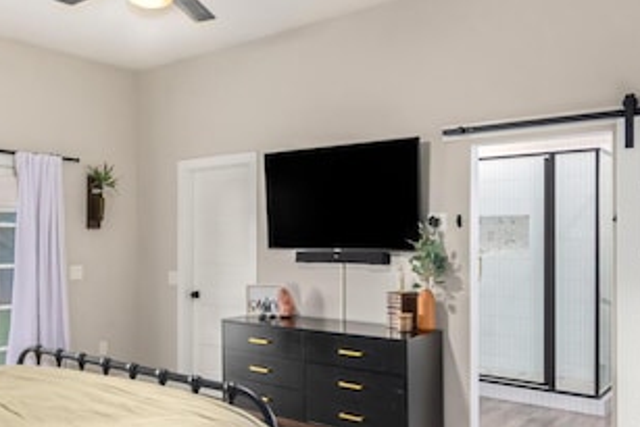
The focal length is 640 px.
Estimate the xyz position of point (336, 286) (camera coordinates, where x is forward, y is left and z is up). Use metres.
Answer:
(4.64, -0.10, -0.53)

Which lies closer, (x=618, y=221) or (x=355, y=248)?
(x=618, y=221)

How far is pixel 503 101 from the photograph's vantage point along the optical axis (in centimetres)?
405

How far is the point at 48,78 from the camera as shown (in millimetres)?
5134

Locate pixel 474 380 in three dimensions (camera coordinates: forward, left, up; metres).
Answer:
(4.09, -0.94, -1.05)

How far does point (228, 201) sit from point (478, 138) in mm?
2144

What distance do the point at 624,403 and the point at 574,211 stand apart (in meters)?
2.47

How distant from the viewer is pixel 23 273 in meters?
4.72

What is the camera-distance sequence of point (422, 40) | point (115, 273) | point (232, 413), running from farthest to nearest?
point (115, 273) > point (422, 40) > point (232, 413)

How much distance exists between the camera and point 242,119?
17.0ft

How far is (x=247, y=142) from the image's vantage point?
5.15 metres

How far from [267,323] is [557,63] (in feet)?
7.87

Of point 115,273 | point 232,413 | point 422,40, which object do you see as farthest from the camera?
point 115,273

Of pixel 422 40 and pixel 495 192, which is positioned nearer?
pixel 422 40

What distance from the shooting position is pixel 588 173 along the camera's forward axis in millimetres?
5713

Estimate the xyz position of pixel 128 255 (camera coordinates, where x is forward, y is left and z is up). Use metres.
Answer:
(5.74, 1.78, -0.39)

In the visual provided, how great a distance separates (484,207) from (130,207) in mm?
3300

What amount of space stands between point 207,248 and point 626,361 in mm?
3225

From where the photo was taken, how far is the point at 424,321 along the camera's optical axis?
4.12m

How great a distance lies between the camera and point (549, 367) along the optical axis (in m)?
5.73

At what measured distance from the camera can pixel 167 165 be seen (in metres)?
5.64

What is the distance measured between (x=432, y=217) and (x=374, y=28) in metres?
1.38
